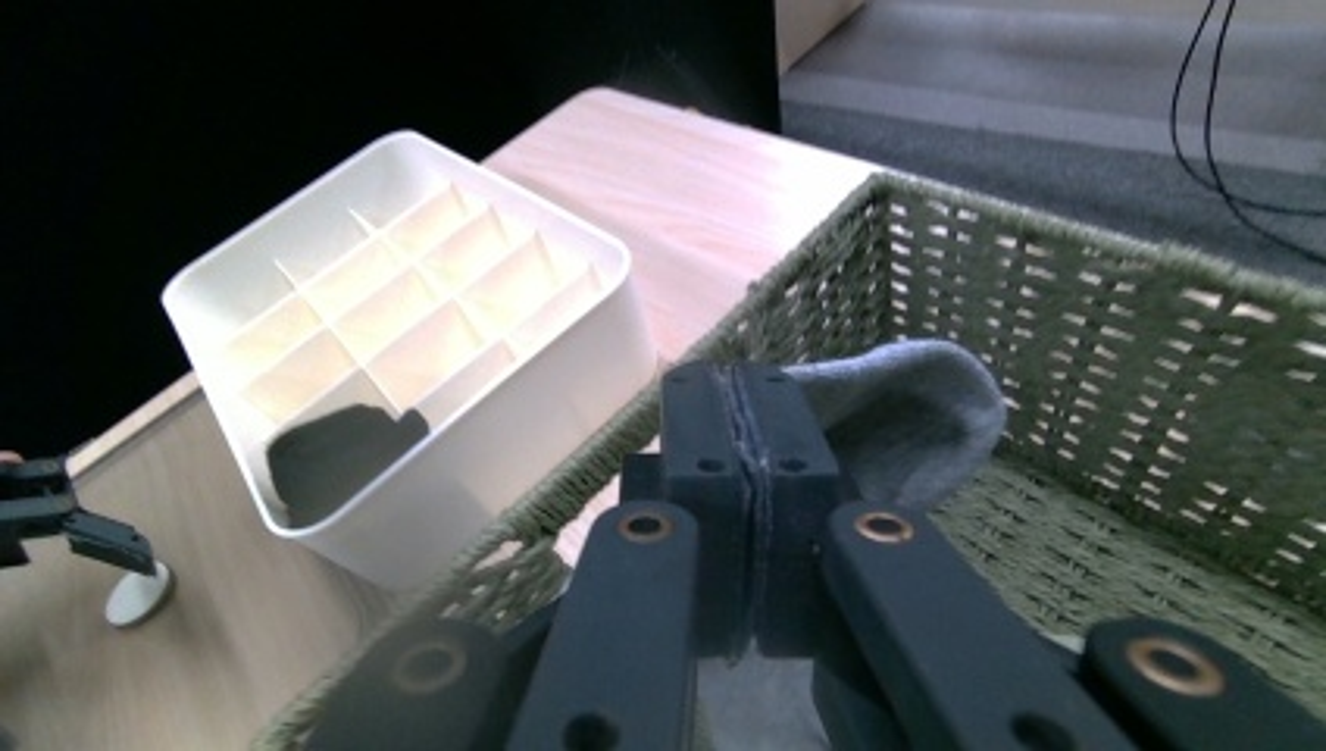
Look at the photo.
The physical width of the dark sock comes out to 0.035 metres.
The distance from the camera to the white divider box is 0.385 metres.
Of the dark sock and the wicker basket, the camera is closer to the wicker basket.
